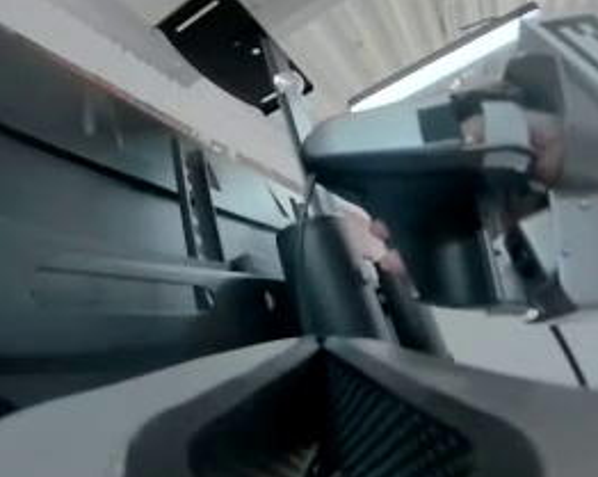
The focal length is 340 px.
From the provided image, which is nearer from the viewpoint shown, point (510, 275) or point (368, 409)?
point (368, 409)

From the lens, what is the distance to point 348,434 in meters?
0.101

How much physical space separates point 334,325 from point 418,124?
108 millimetres

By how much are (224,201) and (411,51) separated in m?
2.160

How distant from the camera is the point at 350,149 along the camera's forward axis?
0.493 ft

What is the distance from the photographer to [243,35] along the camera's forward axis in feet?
1.298

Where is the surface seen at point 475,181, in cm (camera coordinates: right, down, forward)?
(7.9, -2.4, 14.3)

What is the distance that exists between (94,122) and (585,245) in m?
0.319

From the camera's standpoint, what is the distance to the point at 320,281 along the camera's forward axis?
0.614 ft

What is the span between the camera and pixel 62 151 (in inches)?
8.00

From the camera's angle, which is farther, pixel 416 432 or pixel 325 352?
pixel 325 352

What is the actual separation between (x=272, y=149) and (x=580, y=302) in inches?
89.51

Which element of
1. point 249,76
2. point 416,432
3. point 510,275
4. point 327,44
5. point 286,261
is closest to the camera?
point 416,432

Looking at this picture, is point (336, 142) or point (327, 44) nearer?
point (336, 142)

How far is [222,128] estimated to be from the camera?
1.762m

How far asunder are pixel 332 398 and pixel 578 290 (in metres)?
0.093

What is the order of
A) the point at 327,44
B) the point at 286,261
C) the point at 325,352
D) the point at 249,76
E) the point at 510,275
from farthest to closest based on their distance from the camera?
the point at 327,44 > the point at 249,76 > the point at 286,261 > the point at 510,275 > the point at 325,352

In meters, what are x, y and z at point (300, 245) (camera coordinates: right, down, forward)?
(0.001, 0.004, 0.195)

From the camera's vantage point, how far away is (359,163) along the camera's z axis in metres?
0.151

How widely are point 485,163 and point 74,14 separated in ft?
5.206

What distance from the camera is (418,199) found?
157mm

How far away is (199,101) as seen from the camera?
167.5 centimetres

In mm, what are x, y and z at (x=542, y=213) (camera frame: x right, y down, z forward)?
(92, -7, 116)
